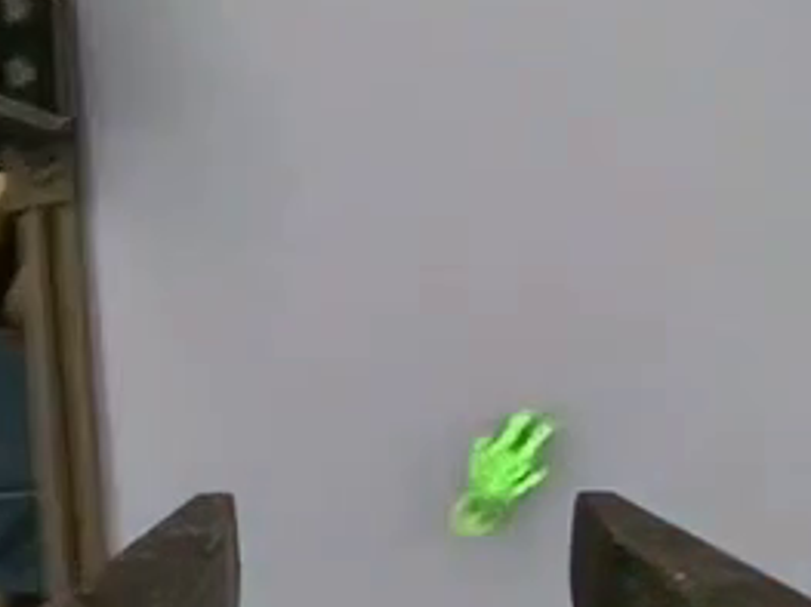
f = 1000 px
<question>will need to grip the small green trinket, how wide is it
Report lengths in cm.</question>
<answer>2.0 cm</answer>
<question>Measure longest side of the small green trinket.
A. 5.1 cm
B. 3.3 cm</question>
<answer>B. 3.3 cm</answer>
<question>What is the distance between the camera and the small green trinket?
A. 26.1 cm
B. 57.3 cm</question>
<answer>A. 26.1 cm</answer>
